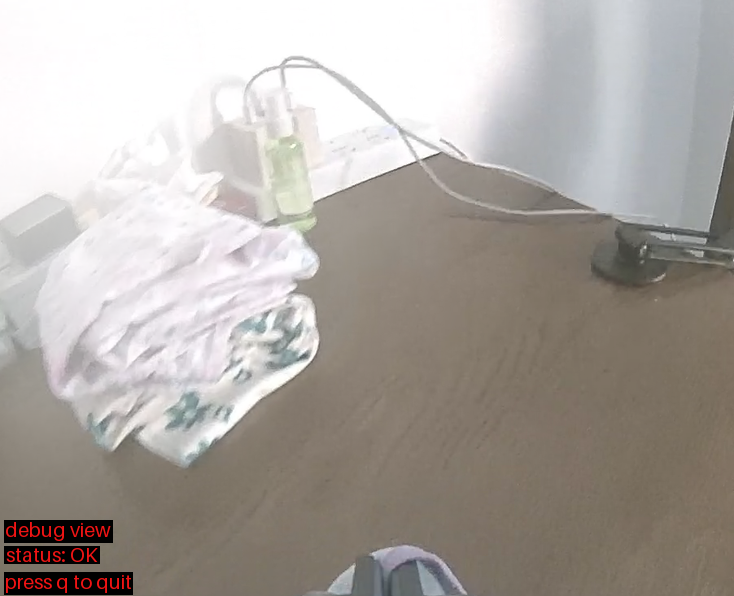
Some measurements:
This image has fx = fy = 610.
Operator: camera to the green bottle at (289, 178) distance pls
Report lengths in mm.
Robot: 500 mm
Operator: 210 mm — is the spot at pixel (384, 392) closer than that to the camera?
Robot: no
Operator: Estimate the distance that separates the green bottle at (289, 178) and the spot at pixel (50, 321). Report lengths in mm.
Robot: 243 mm
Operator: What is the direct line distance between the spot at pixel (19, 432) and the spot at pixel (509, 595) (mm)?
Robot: 332 mm
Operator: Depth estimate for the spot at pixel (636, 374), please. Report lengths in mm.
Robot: 336 mm
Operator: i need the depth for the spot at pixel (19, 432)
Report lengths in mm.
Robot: 364 mm
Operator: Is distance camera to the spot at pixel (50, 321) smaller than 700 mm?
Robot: yes
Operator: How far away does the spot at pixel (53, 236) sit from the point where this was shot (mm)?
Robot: 435 mm
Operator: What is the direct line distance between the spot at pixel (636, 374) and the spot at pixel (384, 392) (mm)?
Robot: 151 mm
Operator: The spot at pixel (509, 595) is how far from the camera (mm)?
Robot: 232 mm
